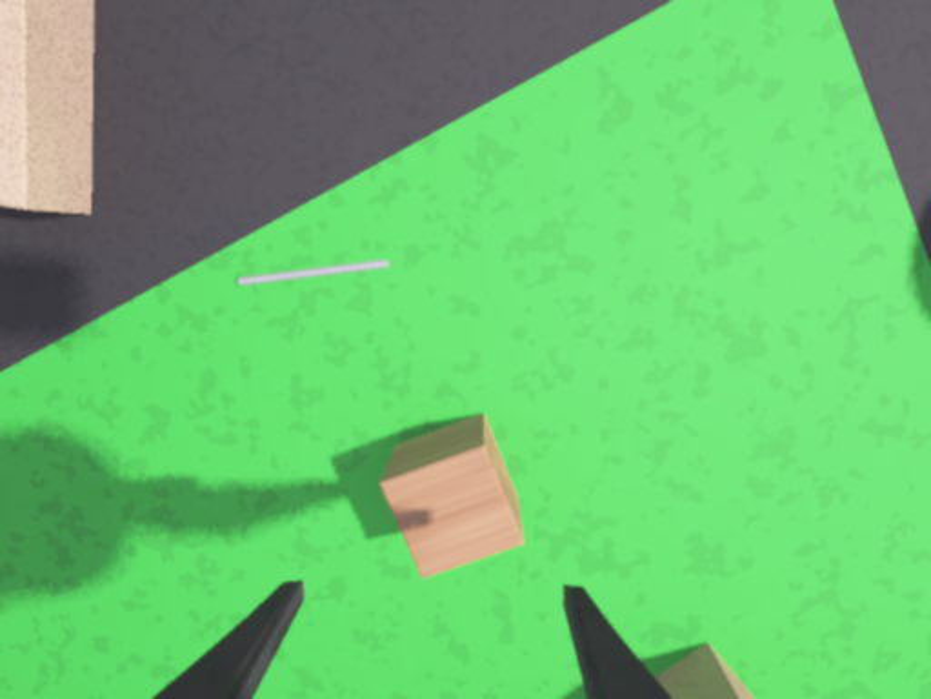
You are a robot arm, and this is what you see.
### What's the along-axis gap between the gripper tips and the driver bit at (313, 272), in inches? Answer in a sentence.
Depth-wise, along the approach, the driver bit at (313, 272) lies in front of the fingers by 3.5 in.

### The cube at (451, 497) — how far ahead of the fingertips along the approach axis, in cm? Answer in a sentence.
The fingertips would draw even with the cube at (451, 497) after a forward move of 5.7 cm.

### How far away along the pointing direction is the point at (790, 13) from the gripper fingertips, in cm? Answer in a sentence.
The fingertips would draw even with the point at (790, 13) after a forward move of 8.6 cm.

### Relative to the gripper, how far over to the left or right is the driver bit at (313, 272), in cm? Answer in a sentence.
With respect to the gripper tips, the lateral displacement of the driver bit at (313, 272) is 5.2 cm to the left.

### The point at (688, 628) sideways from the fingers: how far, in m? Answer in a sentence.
The TCP must translate sideways to align with the point at (688, 628), by 0.103 m to the right.

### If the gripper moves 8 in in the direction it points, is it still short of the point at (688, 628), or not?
no

